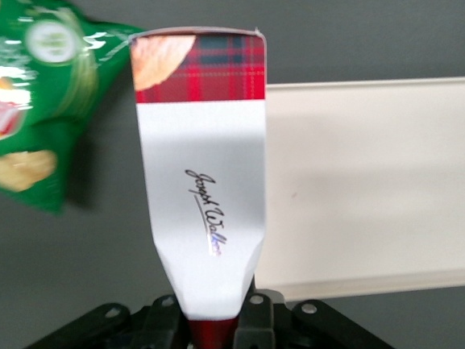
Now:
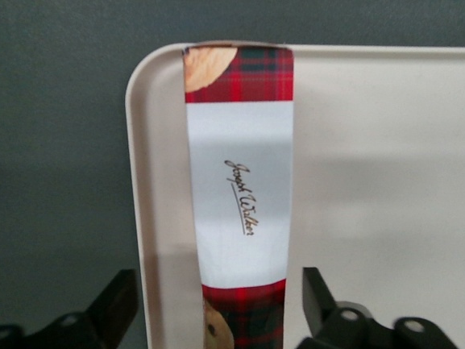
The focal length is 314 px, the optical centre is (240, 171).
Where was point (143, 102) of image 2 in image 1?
hidden
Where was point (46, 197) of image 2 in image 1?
hidden
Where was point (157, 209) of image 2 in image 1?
hidden
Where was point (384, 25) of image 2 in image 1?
[376, 64]
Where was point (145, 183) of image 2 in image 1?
hidden
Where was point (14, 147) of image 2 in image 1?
hidden
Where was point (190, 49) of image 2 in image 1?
moved
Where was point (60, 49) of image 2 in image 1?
hidden
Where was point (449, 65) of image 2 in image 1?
[413, 83]
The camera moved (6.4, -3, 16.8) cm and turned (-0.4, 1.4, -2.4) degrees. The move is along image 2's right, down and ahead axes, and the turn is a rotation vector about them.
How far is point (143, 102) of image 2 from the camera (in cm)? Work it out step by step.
In image 1: hidden, so can't triangulate
Depth ≈ 18.6 cm
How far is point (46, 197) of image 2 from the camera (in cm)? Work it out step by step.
In image 1: hidden, so can't triangulate
Depth ≈ 20.0 cm
